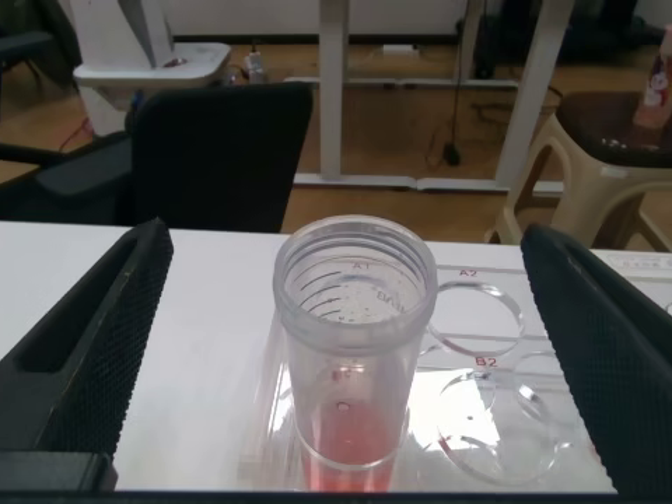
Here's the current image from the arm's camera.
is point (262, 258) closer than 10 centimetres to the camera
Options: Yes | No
No
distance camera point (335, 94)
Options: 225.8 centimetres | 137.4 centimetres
137.4 centimetres
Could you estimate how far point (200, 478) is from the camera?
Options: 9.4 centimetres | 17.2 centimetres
17.2 centimetres
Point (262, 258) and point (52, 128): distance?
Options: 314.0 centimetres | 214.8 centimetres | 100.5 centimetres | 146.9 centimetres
214.8 centimetres
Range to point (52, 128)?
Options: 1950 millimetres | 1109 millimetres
1950 millimetres
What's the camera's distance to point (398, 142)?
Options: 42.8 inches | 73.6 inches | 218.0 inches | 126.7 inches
73.6 inches
